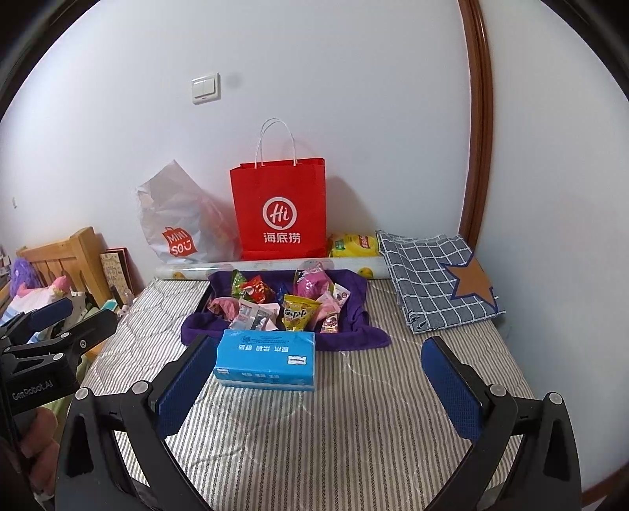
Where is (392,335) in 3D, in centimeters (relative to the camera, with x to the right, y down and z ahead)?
(14.1, 13.0, 43.8)

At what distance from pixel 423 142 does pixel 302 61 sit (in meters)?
0.41

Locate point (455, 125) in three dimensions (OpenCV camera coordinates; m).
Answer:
(0.402, -0.419, 0.540)

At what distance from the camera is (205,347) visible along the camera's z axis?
0.10 metres

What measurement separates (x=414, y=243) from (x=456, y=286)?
168 mm

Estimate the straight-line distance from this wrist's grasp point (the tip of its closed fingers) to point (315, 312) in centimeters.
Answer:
31.6

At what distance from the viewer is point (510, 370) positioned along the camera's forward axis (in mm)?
328

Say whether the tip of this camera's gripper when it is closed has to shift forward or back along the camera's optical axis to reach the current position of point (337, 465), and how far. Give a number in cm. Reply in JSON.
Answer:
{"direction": "forward", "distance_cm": 10.8}

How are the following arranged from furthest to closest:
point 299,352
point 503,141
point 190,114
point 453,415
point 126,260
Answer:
point 126,260
point 190,114
point 503,141
point 299,352
point 453,415

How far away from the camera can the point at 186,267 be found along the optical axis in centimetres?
58.0

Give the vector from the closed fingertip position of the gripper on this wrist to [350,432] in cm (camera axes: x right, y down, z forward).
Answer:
(4.2, 19.2, 15.0)

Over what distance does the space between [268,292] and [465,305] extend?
1.426ft

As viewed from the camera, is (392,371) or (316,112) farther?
(316,112)

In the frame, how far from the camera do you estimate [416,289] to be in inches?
19.44

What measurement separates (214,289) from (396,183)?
0.56 metres

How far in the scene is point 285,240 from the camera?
1.978ft

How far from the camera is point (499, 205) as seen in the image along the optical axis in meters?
0.52

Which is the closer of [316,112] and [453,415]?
[453,415]

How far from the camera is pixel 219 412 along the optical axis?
299 millimetres

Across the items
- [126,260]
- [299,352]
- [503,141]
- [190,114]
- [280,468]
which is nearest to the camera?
[280,468]

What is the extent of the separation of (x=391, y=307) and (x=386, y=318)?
0.125 ft

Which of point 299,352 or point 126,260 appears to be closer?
point 299,352

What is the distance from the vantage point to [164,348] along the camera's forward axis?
39.8 centimetres

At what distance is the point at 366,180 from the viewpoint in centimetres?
64.4

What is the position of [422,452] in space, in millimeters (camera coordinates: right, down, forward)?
(143, 254, 238)

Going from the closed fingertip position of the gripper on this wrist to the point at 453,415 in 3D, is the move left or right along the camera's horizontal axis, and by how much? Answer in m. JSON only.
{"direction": "right", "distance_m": 0.051}

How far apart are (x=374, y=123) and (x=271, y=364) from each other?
619mm
